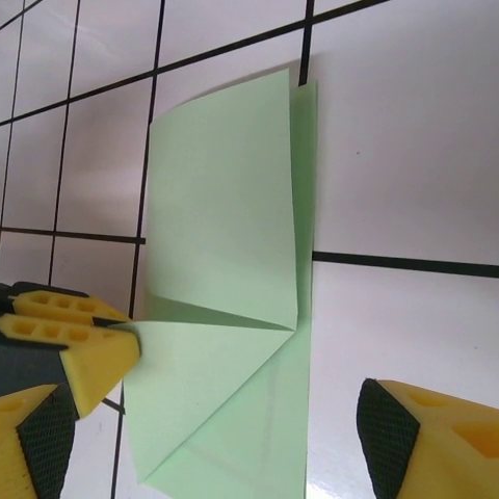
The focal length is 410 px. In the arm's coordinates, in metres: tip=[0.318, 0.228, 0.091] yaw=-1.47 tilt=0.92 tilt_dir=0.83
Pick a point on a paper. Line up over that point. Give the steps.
Paper: at (229, 240)
Where the gripper would land: (357, 370)
Error right in the image ≈ -0.057 m
Error up in the image ≈ 0.057 m
Image right, in the arm's axes = (cos(yaw), sin(yaw)) = (cos(-1.47), sin(-1.47)) = (0.101, -0.995)
Image up, in the arm's axes = (-sin(yaw), cos(yaw)) = (0.995, 0.101)
Move = error right × image right + error up × image up = -0.057 × (0.101, -0.995) + 0.057 × (0.995, 0.101) = (0.051, 0.062) m
New position = tip + move = (0.318, 0.228) + (0.051, 0.062) = (0.369, 0.290) m
Length of the move = √(0.051² + 0.062²) = 0.080 m
Lined up to begin with (within 0.02 m)? 0.080 ≥ 0.02, so no
